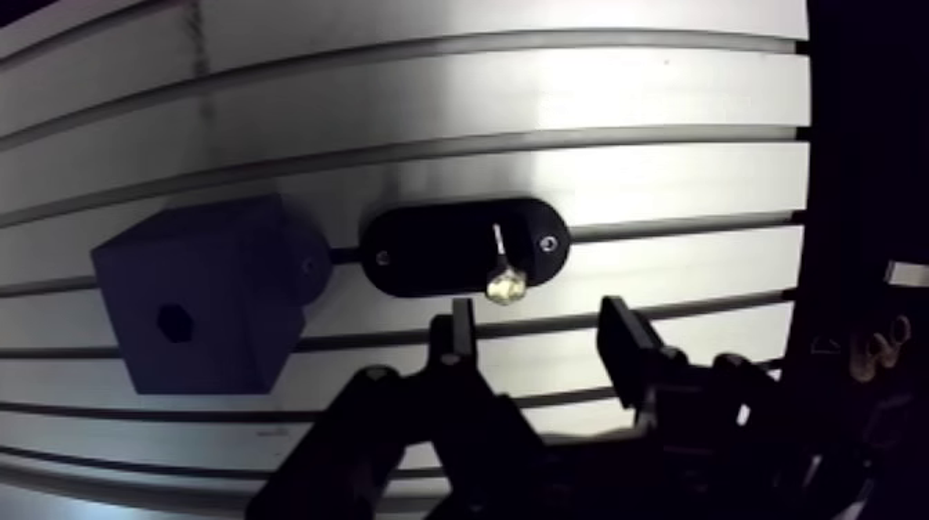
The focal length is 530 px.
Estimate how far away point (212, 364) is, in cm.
21.5
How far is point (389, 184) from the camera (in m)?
0.258
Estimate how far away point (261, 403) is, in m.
0.304
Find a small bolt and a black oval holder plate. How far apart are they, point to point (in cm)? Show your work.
Small bolt: pixel (549, 242), depth ~ 25.4 cm
Black oval holder plate: pixel (427, 248), depth ~ 25.6 cm
Difference across the image ~ 5.9 cm
Depth difference = 25.6 - 25.4 = 0.2 cm
Straight-line distance = sqrt(difference across the image**2 + depth difference**2) = sqrt(5.9**2 + 0.2**2) = 5.9 cm
